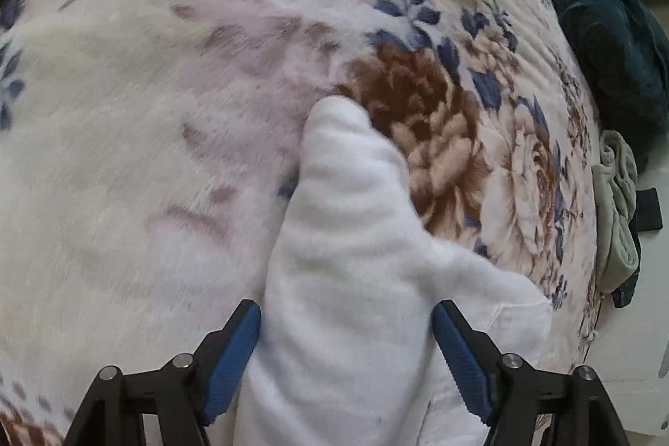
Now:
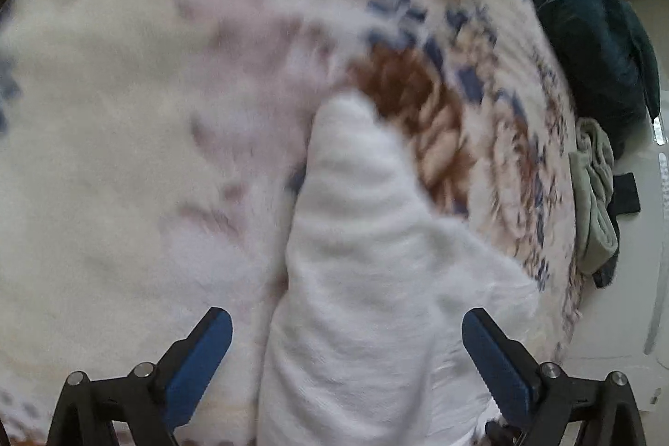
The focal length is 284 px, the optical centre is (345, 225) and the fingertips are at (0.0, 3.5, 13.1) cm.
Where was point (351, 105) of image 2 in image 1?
[342, 110]
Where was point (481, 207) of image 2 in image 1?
[495, 220]
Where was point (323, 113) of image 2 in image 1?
[313, 118]
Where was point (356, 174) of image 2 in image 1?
[339, 183]
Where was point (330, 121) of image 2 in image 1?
[318, 127]
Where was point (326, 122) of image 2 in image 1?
[315, 127]
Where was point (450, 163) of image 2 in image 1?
[463, 172]
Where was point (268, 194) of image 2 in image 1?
[258, 198]
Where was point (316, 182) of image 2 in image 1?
[301, 190]
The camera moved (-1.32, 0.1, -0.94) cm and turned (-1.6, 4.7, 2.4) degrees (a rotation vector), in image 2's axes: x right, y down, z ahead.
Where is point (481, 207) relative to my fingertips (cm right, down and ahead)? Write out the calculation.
Match in image 1: (495, 220)
Lens distortion: too large to triangulate
Estimated depth ≈ 22.3 cm
Right of the camera ≈ 11.6 cm
Down from the camera ≈ -1.5 cm
Offset = (right, down, depth) - fingertips = (11.6, -1.5, 22.3) - (0.0, 3.5, 13.1) = (11.6, -5.0, 9.2) cm
Between the fingers? no
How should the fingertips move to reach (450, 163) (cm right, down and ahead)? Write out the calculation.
Match in image 1: (463, 172)
Lens distortion: small
With the camera's turn undone = (463, 172) rotated by (1.6, -4.7, -2.4) degrees = (435, 161)
Disparity in x = 435 - 450 = -15 px
Pixels from centre = 435 - 345 = 90 px
Depth = (focal length × move right - pixels from centre × move ahead) / disparity = (284 × (-1.32) - 90 × (-0.94)) / (-15) = (-374.88 - (-84.6)) / (-15) = -290.28 / (-15) = 19.4 cm
Right of the camera ≈ 7.6 cm
Down from the camera ≈ -4.5 cm
Offset = (right, down, depth) - fingertips = (7.6, -4.5, 19.4) - (0.0, 3.5, 13.1) = (7.6, -8.0, 6.3) cm
Between the fingers? no
